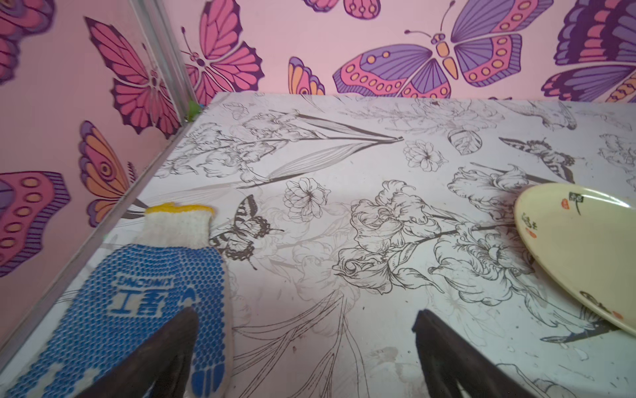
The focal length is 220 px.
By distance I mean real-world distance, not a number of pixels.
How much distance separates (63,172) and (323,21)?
1.299 ft

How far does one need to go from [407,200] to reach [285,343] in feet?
0.611

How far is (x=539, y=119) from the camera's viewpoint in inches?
14.13

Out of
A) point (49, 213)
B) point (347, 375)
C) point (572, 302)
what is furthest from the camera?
point (49, 213)

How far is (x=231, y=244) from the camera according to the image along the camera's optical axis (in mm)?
221

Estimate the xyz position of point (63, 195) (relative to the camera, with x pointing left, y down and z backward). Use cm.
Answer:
(28.2, 0.0, -25.4)

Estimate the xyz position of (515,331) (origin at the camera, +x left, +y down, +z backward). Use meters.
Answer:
(-0.156, 0.096, -0.168)

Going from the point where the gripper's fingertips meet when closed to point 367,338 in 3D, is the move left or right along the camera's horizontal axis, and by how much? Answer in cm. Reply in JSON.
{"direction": "right", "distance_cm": 4.4}

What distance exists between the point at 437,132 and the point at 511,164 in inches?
3.93

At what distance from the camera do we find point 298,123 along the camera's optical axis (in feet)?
1.202

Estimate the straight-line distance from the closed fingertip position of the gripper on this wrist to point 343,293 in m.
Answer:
0.102

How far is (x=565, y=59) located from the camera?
14.02 inches

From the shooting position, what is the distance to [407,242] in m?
0.219

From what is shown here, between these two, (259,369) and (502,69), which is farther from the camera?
(502,69)

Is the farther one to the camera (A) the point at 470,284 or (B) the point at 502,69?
(B) the point at 502,69

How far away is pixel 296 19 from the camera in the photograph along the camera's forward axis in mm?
353

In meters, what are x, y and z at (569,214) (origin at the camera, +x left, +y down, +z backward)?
(-0.278, 0.019, -0.237)

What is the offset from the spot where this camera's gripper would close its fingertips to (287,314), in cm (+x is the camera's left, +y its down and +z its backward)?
(1.7, 3.9, -8.3)

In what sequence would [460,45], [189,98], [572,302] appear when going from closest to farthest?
[572,302] < [460,45] < [189,98]

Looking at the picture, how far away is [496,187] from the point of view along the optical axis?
265 millimetres

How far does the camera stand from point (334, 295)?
18.8cm

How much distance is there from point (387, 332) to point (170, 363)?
148 millimetres

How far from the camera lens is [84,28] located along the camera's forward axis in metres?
0.269

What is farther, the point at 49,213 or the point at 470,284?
the point at 49,213

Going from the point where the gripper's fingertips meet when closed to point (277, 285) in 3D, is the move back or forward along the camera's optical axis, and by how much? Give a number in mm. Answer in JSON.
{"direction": "forward", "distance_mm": 98}

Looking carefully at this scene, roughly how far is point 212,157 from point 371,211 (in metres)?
0.225

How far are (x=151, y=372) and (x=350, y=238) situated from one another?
0.180 meters
